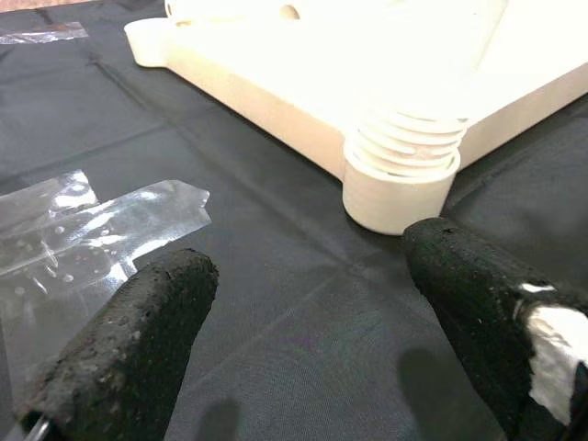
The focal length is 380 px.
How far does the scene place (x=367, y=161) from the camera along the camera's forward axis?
0.576ft

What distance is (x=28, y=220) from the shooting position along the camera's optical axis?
0.22 metres

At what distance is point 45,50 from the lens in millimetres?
428

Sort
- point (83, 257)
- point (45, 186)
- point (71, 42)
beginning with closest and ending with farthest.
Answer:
point (83, 257)
point (45, 186)
point (71, 42)

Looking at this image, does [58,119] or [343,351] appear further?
[58,119]

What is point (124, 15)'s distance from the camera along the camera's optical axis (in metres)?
0.53

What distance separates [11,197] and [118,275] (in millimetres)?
113

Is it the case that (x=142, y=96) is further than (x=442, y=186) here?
Yes

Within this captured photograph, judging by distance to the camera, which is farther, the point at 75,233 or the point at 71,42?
the point at 71,42

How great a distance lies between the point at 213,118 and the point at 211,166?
0.07m

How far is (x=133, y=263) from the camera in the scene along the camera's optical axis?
0.629ft

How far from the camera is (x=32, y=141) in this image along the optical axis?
285 millimetres

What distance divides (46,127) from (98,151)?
0.07 metres

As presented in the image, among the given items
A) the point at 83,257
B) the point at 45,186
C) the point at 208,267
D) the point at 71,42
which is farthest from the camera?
the point at 71,42

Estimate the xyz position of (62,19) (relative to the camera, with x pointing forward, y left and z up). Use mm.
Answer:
(516, 334, 295)

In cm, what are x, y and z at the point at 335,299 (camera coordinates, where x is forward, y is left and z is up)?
(17.3, -1.9, -3.6)

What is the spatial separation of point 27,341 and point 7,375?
15mm

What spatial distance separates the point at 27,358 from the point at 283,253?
0.12 m

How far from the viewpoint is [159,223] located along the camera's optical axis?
0.21m

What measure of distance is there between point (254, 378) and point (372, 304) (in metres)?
0.06

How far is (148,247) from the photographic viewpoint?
19.9cm

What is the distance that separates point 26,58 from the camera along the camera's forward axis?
0.41m

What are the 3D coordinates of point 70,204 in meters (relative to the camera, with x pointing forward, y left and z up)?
(0.227, 0.141, 0.013)
